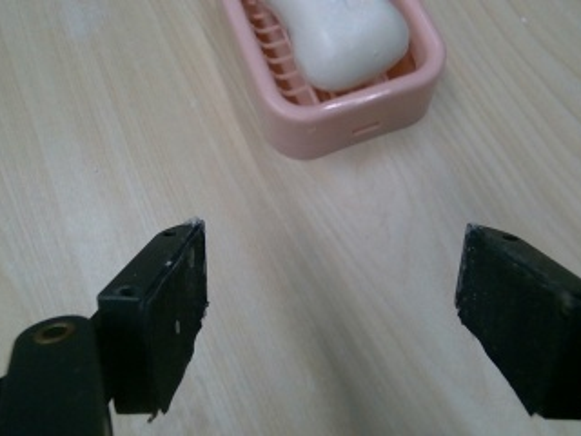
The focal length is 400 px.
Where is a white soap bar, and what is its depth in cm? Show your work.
Pixel: (349, 33)
Edge pixels: (293, 45), (407, 45)
Span in the image = 407 - 293 = 114 px
Physical span ≈ 4.9 cm
Depth = focal length · physical span / span in the image = 400 · 4.9 / 114 = 17.2 cm
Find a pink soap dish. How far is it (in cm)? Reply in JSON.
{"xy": [316, 122], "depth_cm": 16.9}
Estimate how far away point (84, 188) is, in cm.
19.1
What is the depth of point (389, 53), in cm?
16.6
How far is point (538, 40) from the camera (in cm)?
21.0
